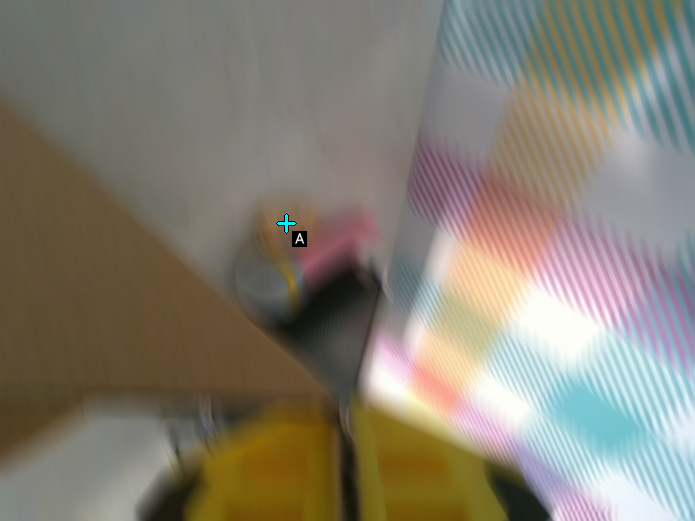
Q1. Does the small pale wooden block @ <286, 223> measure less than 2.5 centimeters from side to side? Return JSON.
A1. {"estimate": false}

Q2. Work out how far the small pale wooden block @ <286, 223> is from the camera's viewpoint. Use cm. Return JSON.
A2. {"estimate_cm": 35}

